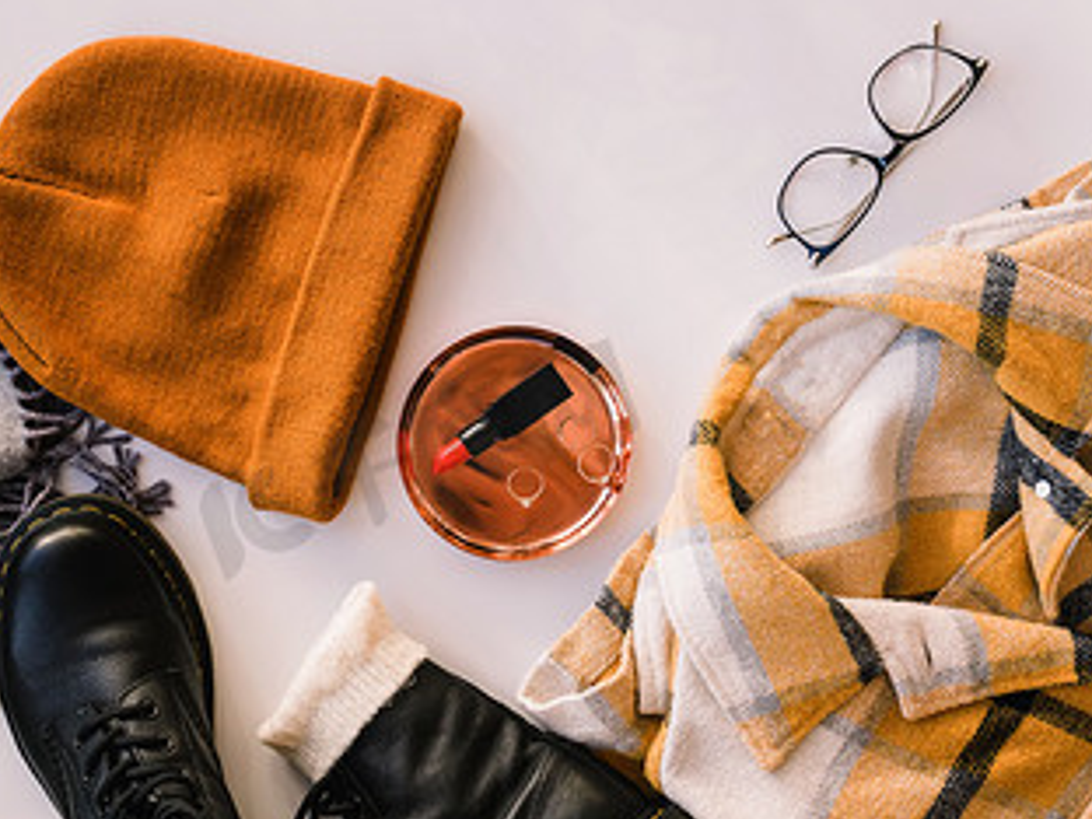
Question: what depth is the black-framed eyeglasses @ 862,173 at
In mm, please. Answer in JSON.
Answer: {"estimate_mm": 729}

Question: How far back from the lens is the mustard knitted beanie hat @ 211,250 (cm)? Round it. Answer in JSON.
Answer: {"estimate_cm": 72}

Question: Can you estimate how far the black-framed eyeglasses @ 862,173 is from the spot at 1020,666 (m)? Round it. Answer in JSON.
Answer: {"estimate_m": 0.24}

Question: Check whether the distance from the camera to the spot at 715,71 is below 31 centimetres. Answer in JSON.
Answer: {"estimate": false}

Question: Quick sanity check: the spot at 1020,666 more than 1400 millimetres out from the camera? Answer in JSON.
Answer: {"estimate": false}

